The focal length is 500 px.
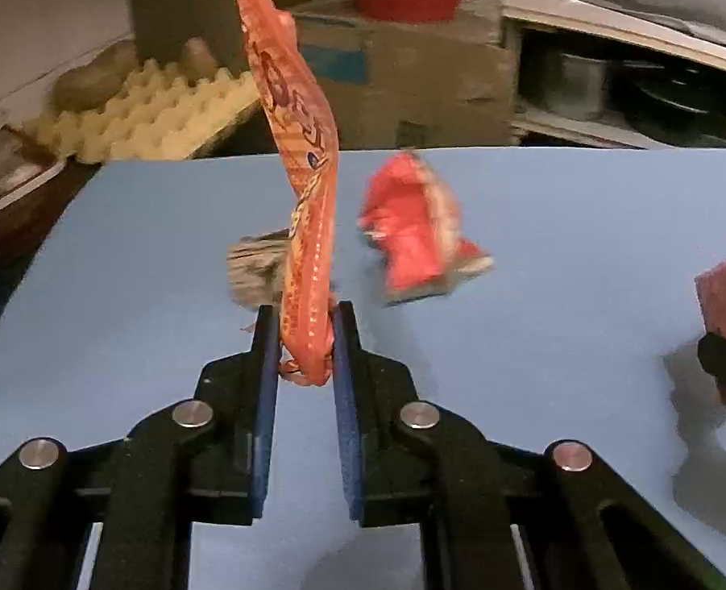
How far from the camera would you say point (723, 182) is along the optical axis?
39.7 centimetres

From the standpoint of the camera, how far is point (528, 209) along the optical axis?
36.3cm

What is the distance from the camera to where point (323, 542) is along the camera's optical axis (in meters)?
0.199

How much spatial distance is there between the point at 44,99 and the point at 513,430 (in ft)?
2.353

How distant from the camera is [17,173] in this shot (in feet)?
1.258

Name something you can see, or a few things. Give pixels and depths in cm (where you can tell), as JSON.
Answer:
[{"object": "blue table", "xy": [545, 267], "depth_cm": 32.1}, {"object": "crumpled paper wad", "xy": [250, 267], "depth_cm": 27.3}, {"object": "red wrapper", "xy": [412, 234], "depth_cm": 29.3}, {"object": "orange wrapper", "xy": [294, 136]}]

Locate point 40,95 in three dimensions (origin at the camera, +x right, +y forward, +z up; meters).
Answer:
(-0.462, 0.563, 0.270)

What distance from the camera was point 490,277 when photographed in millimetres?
315

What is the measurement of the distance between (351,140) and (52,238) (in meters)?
0.504

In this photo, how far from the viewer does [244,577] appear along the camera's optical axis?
18.4 cm

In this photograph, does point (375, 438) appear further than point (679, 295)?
No

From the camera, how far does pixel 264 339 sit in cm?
10.5

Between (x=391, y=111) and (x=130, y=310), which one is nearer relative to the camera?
(x=130, y=310)

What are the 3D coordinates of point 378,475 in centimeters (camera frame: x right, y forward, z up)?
(0.3, 7.3, -2.8)

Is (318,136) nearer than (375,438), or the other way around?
(375,438)

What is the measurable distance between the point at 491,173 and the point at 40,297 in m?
0.357

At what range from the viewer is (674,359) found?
26.3 cm

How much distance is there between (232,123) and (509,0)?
1.558 ft
